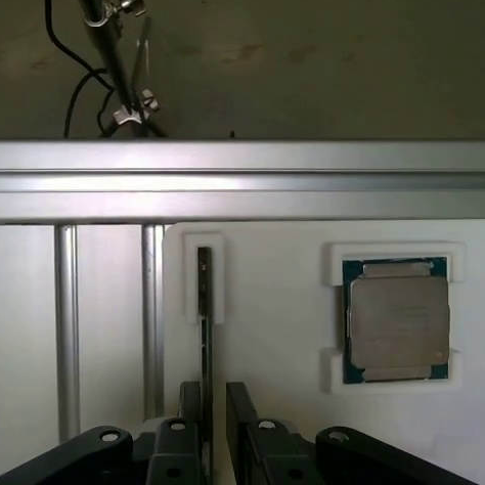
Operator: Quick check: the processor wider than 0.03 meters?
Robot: Yep
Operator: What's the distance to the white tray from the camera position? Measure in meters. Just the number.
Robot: 0.179
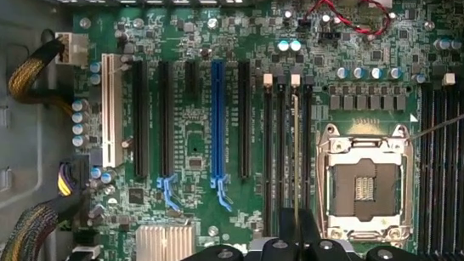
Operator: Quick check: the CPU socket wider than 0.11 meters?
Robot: Nope
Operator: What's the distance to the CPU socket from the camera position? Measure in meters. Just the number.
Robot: 0.267
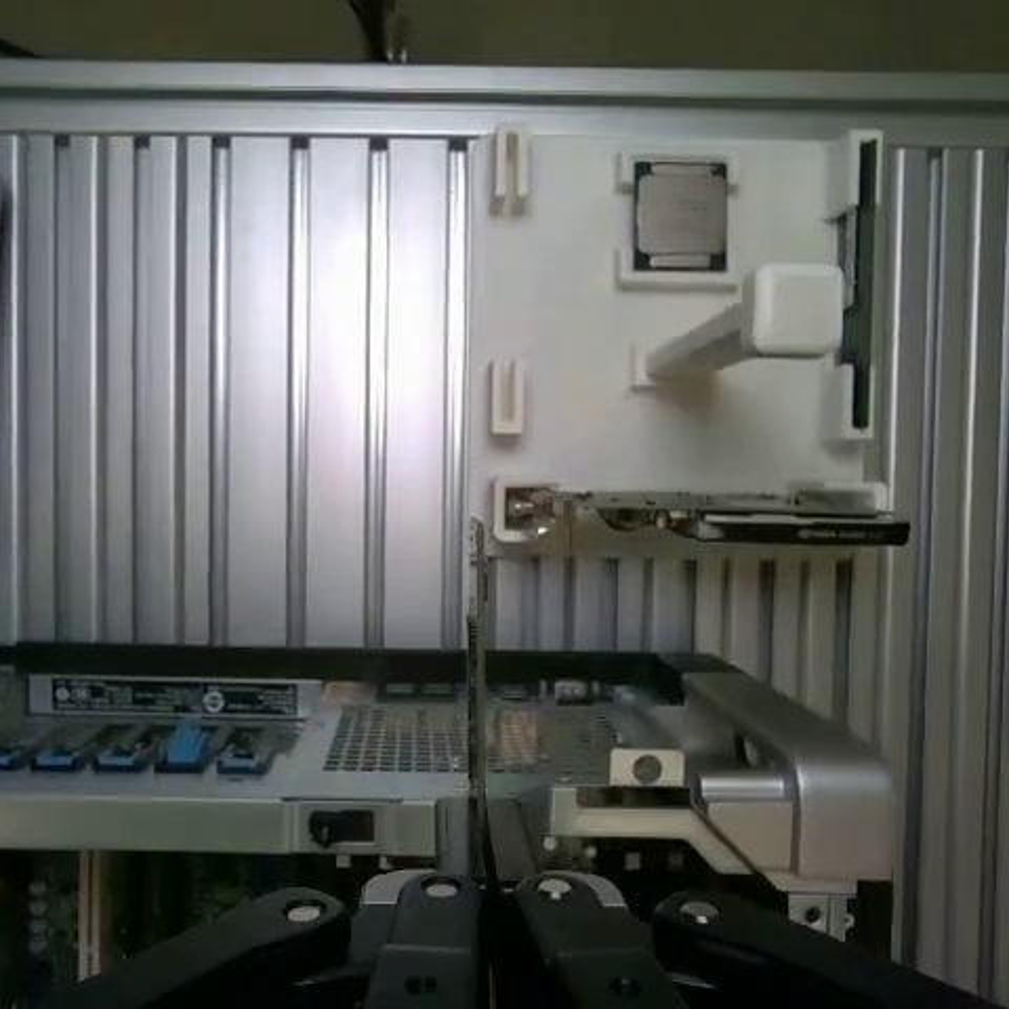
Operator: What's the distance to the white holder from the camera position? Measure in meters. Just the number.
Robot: 0.405
